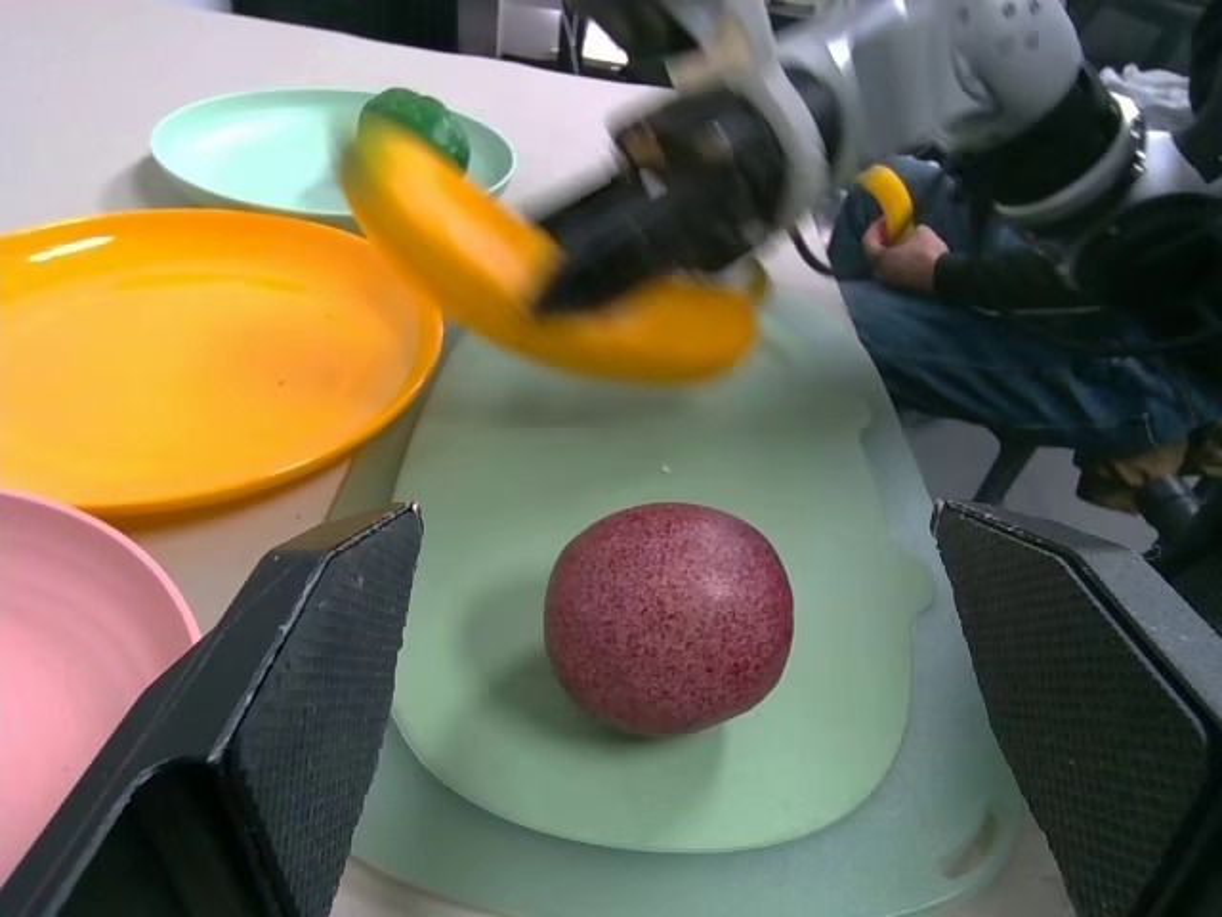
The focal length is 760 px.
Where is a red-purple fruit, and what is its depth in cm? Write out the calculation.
Position in the image: (669, 616)
Opposite edges: (545, 619), (793, 619)
Apparent size = 793 − 545 = 248 px
Actual size ≈ 5.9 cm
Distance from the camera = focal length × actual size ÷ apparent size = 760 × 5.9 ÷ 248 = 18.1 cm
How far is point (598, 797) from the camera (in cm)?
18.1
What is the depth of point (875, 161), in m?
0.28
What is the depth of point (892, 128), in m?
0.28
